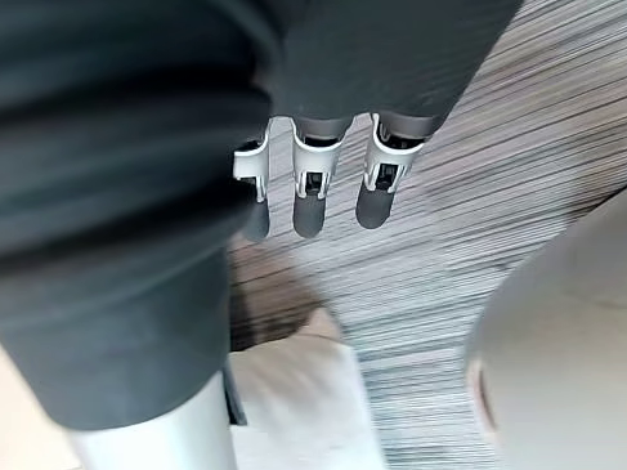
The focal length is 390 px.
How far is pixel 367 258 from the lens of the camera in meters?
0.61

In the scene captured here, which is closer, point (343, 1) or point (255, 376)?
point (343, 1)

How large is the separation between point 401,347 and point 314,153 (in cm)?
48.4

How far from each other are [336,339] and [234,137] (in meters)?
0.56

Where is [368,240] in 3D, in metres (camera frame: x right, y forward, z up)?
(0.083, 0.607, -0.009)

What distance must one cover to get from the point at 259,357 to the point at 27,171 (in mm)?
488

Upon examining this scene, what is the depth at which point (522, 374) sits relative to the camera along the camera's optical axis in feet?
0.34

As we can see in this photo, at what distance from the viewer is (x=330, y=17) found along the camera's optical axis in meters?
0.07

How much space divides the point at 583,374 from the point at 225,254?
0.09m

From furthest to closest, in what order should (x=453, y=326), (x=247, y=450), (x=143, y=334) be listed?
1. (x=453, y=326)
2. (x=247, y=450)
3. (x=143, y=334)

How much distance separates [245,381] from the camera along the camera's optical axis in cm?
44.6

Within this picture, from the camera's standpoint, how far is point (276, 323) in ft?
2.18

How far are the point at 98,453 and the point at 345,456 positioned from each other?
0.50 m

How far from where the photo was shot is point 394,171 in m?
0.16

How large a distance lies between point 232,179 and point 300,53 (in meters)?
0.03

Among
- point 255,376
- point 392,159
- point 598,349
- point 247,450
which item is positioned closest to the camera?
point 598,349

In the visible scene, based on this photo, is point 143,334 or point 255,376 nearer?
point 143,334

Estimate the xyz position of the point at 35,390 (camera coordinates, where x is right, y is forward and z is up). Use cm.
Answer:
(-4.5, 5.7, -2.5)

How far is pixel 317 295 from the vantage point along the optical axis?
63.7cm

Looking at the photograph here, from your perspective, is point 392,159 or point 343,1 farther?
point 392,159

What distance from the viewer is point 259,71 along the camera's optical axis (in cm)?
6.8

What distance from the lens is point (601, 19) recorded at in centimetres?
50.6

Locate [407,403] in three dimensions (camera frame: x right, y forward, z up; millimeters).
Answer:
(139, 578, -252)
